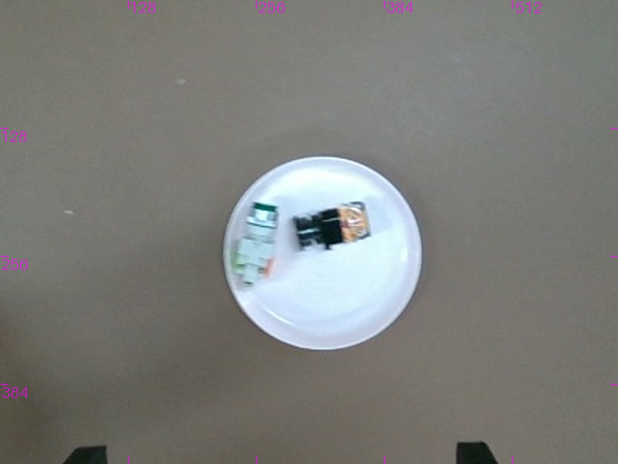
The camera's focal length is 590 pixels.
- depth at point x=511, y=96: 22.0 in
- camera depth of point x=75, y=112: 22.5 in
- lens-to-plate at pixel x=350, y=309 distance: 22.9 in
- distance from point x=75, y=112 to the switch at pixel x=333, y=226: 10.7 in
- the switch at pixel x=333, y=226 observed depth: 21.6 in
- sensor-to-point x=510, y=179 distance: 22.3 in
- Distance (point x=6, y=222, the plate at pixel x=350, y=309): 13.7 in
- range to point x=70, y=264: 23.1 in
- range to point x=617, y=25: 21.6 in
